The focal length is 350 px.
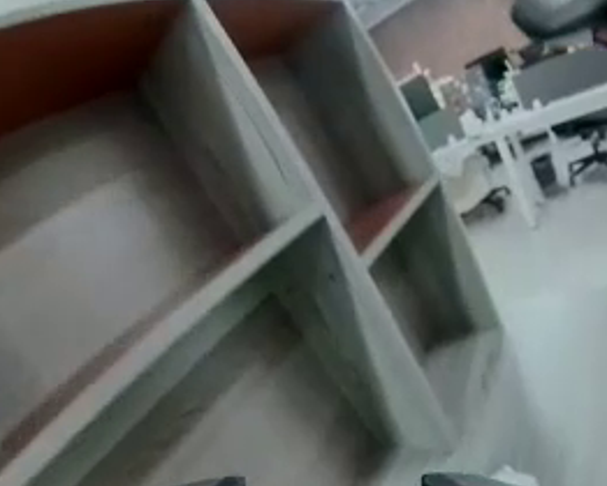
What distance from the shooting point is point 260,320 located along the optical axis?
0.389 meters

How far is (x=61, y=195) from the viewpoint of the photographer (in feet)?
0.944

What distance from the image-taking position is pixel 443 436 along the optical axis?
362 millimetres

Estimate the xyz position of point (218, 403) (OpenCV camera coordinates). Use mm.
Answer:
(-89, 162, 327)

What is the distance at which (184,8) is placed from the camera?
0.274 meters

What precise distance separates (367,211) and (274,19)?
0.281m

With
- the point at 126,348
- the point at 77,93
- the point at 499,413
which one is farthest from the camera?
the point at 499,413

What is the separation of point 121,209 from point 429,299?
1.659 ft

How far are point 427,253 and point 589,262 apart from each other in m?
1.863

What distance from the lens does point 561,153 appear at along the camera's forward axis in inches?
110.41

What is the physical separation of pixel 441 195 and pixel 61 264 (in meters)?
0.480

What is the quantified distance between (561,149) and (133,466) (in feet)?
12.469

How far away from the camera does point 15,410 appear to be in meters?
0.213

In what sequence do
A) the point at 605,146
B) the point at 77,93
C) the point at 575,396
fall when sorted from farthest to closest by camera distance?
the point at 605,146
the point at 575,396
the point at 77,93

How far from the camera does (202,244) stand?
36.7 centimetres

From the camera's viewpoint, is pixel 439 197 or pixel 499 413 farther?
pixel 439 197

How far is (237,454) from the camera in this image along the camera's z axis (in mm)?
321

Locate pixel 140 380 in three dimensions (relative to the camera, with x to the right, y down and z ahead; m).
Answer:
(-0.148, 0.119, 0.281)

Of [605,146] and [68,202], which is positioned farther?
[605,146]

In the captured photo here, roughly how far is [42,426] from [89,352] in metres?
0.130

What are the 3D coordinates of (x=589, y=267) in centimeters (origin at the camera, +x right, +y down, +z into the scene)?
(165.2, 8.2, 166.2)

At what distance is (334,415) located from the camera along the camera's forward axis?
1.367 ft

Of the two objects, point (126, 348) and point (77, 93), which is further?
point (77, 93)
